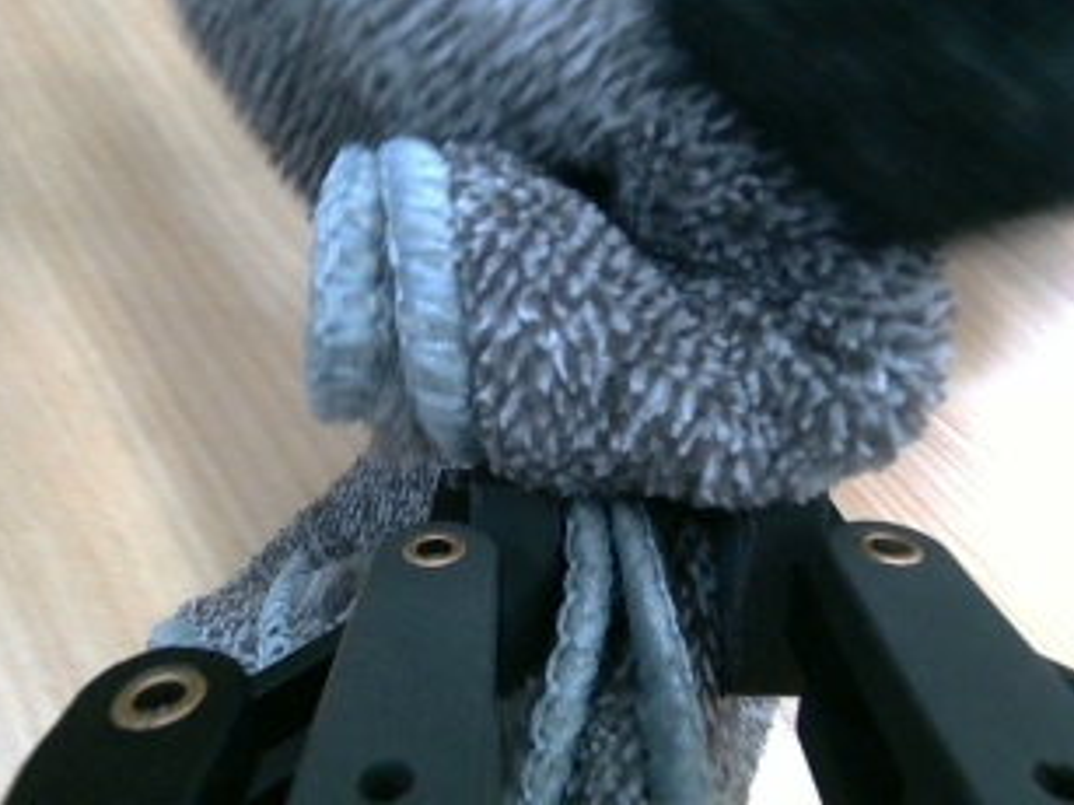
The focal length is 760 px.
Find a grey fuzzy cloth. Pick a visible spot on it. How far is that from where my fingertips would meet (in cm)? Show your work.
Where the fingertips would meet: at (614, 443), depth ~ 11.2 cm
Grey fuzzy cloth: at (610, 323), depth ~ 7.8 cm
Ahead = object depth - fingertip depth = 7.8 - 11.2 = -3.4 cm
Right of the fingertips ~ -0.3 cm
Down from the fingertips ~ -1.5 cm
Distance = sqrt(ahead**2 + right**2 + down**2) = sqrt((-3.4)**2 + (-0.3)**2 + (-1.5)**2) = 3.7 cm
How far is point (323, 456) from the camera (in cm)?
15.5
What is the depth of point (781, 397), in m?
0.08
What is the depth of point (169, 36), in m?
0.21
